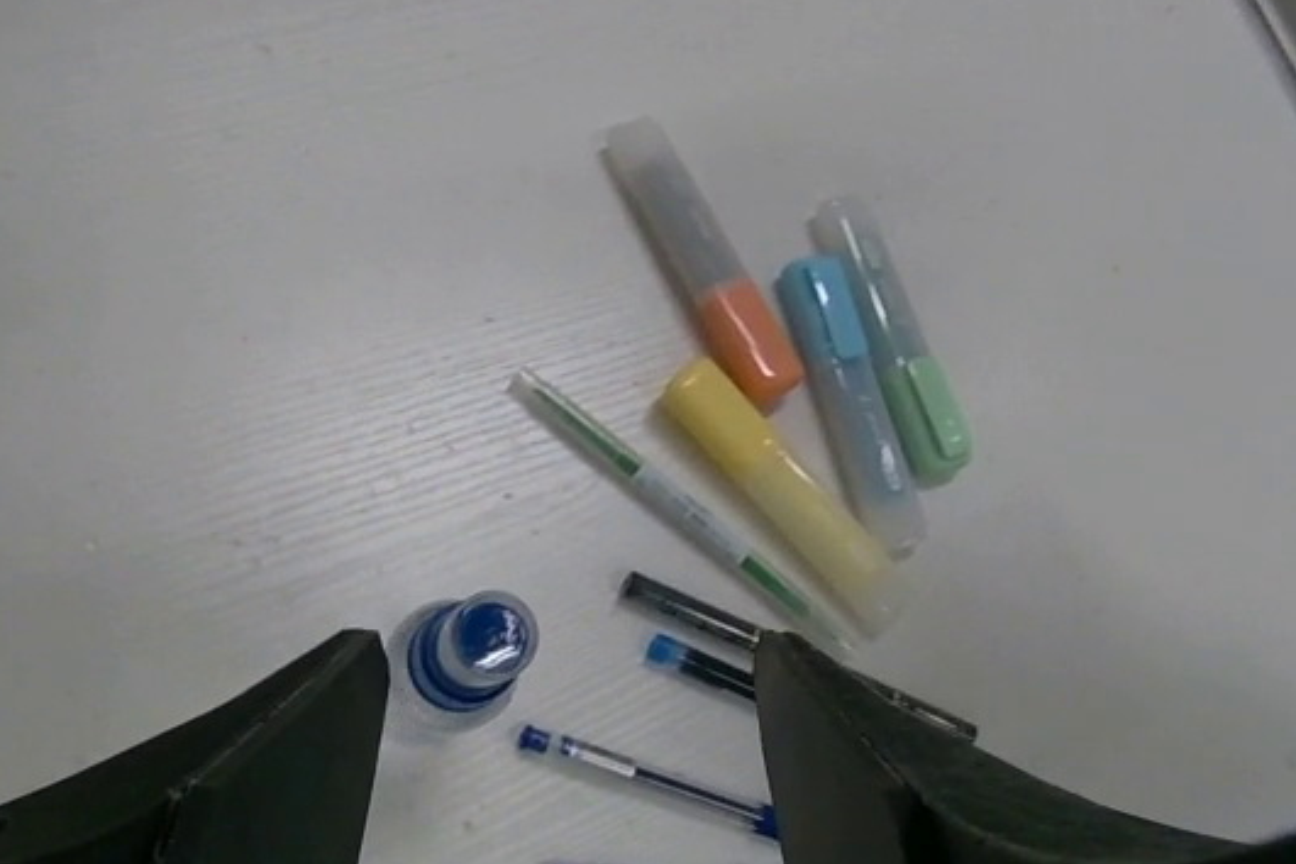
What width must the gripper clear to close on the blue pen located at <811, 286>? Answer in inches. 0.9 inches.
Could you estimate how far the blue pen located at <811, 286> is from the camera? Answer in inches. 14.2 inches.
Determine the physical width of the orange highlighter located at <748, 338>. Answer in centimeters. 2.2 centimeters.
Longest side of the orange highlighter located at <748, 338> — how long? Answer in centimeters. 12.2 centimeters.
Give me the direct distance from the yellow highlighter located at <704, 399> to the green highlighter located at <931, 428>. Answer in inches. 3.7 inches.
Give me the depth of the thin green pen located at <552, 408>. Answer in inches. 12.9 inches.
